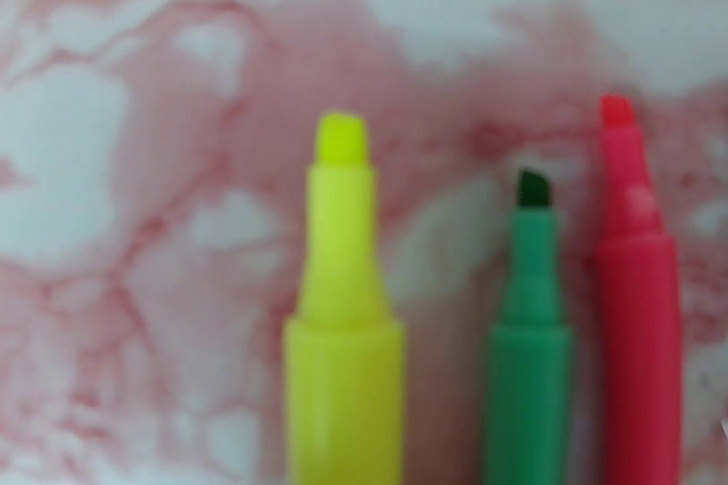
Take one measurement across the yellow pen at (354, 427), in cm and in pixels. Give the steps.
Actual size ~ 1.5 cm
Opposite edges: (286, 427), (403, 427)
Size in the image = 403 - 286 = 117 px
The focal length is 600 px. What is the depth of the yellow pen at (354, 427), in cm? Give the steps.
Distance from the camera = focal length * actual size / size in the image = 600 * 1.5 / 117 = 7.7 cm
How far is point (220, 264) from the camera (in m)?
0.109
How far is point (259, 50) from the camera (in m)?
0.108
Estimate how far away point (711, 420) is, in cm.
10.1
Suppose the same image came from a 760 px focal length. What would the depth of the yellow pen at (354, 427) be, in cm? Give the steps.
Distance from the camera = focal length * actual size / size in the image = 760 * 1.5 / 117 = 9.7 cm
